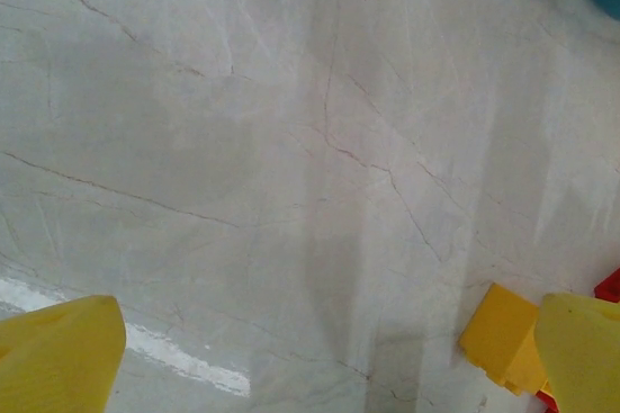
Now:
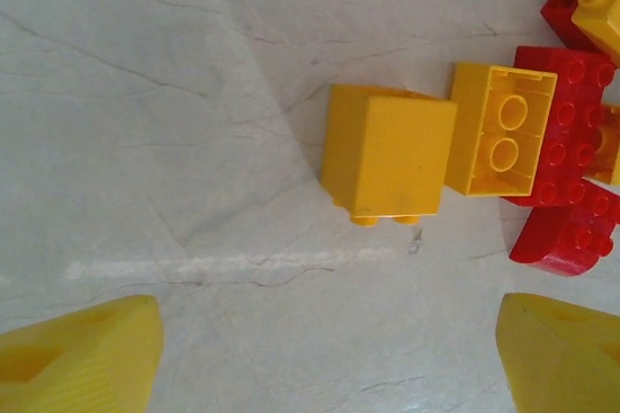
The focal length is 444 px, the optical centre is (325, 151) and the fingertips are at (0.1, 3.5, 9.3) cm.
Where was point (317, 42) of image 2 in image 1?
[500, 255]
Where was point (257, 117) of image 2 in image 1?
[453, 283]
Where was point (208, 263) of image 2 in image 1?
[380, 366]
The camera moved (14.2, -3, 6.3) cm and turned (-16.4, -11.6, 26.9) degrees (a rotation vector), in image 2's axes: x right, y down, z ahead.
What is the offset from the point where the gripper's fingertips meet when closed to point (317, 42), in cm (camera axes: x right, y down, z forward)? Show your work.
In image 1: (500, 255)
Lens distortion: small
Without the rotation = (500, 255) rotated by (16.4, 11.6, -26.9) degrees = (614, 12)
Shift in x = 614 - 317 = 297 px
Pixels from centre = 614 - 325 = 289 px
Depth = (focal length * move right - pixels from centre * move ahead) / shift = (444 * 14.2 - 289 * 6.3) / 297 = (6304.8 - 1820.7) / 297 = 4484.1 / 297 = 15.1 cm
Right of the camera = (x - centre x) * depth / focal length = (317 - 325) * 15.1 / 444 = -0.3 cm
Down from the camera = (y - centre y) * depth / focal length = (42 - 151) * 15.1 / 444 = -3.7 cm
From the fingertips = (right, down, depth) - fingertips = (-0.3, -3.7, 15.1) - (0.1, 3.5, 9.3) = (-0.4, -7.2, 5.8) cm
Between the fingers? no
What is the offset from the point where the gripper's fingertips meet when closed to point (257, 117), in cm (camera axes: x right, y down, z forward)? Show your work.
In image 1: (453, 283)
Lens distortion: small
Without the rotation = (453, 283) rotated by (16.4, 11.6, -26.9) degrees = (571, 64)
Shift in x = 571 - 257 = 314 px
Pixels from centre = 571 - 325 = 246 px
Depth = (focal length * move right - pixels from centre * move ahead) / shift = (444 * 14.2 - 246 * 6.3) / 314 = (6304.8 - 1549.8) / 314 = 4755 / 314 = 15.1 cm
Right of the camera = (x - centre x) * depth / focal length = (257 - 325) * 15.1 / 444 = -2.3 cm
Down from the camera = (y - centre y) * depth / focal length = (117 - 151) * 15.1 / 444 = -1.2 cm
From the fingertips = (right, down, depth) - fingertips = (-2.3, -1.2, 15.1) - (0.1, 3.5, 9.3) = (-2.4, -4.7, 5.8) cm
Between the fingers? no
